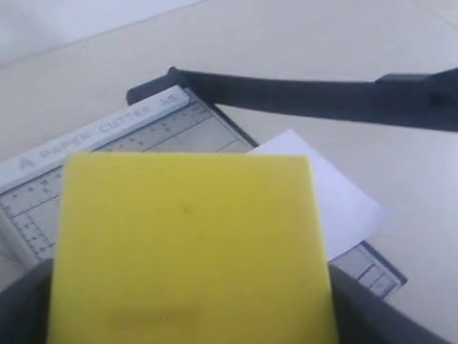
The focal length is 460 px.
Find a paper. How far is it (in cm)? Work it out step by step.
Pixel: (193, 323)
Edge pixels: (52, 294), (330, 294)
Size in pixels = 330 - 52 = 278 px
True size: about 6.0 cm
Depth = focal length * true size / size in pixels = 460 * 6.0 / 278 = 9.9 cm
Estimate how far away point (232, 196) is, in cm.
10.9
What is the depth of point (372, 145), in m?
0.434
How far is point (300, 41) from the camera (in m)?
0.521
